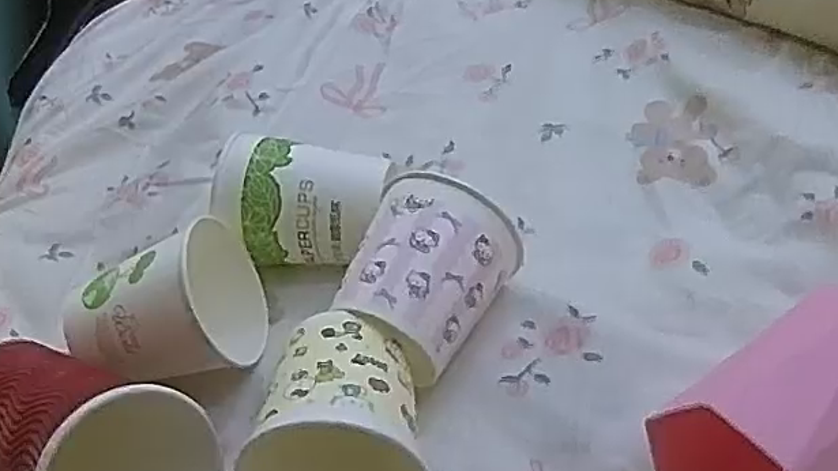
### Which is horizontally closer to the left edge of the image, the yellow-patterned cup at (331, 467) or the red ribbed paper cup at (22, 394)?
the red ribbed paper cup

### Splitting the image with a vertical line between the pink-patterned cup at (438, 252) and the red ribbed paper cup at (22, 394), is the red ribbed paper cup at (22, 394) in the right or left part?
left

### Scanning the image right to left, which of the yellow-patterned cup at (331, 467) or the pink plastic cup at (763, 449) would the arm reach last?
the yellow-patterned cup

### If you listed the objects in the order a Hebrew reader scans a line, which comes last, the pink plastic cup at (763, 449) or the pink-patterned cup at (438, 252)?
the pink-patterned cup

